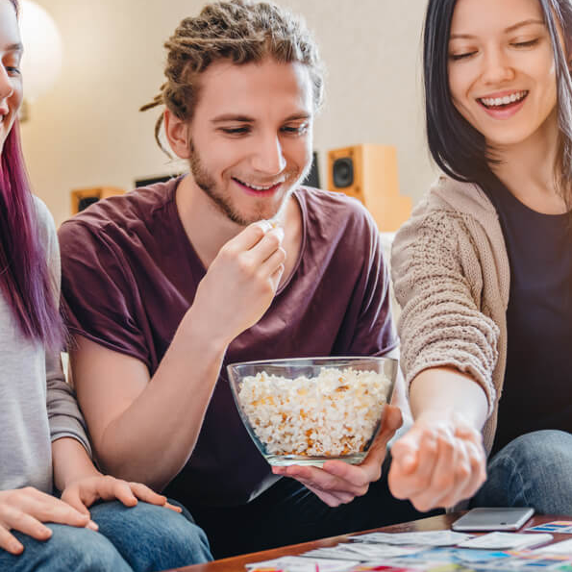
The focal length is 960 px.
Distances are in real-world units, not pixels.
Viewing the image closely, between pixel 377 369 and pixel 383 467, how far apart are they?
37cm

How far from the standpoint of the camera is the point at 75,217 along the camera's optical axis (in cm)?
153

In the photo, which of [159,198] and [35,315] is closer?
[35,315]

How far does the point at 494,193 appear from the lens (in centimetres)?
150

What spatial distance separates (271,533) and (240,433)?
157mm

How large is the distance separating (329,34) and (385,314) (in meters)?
1.75

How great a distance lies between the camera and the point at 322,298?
5.16ft

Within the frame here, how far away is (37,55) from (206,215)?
8.43ft

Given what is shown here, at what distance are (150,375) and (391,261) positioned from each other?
16.6 inches

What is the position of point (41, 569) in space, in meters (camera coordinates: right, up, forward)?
(-0.24, -0.28, 0.96)

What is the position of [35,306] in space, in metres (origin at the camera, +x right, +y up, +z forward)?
(-0.34, -0.03, 1.28)

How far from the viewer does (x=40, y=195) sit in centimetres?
424

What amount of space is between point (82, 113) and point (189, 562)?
3231mm

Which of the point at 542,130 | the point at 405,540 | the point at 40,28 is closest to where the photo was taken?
the point at 405,540

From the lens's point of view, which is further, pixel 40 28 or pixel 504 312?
pixel 40 28

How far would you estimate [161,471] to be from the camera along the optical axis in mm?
1310

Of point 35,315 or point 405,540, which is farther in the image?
point 35,315

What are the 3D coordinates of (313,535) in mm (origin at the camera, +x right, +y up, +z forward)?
(42, -378, 1464)

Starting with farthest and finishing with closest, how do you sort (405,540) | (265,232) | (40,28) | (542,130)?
(40,28) → (542,130) → (265,232) → (405,540)

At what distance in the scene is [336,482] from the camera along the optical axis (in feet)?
3.69

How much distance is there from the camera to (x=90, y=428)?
4.45ft

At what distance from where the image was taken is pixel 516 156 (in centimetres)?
151

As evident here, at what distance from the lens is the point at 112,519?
3.60 feet
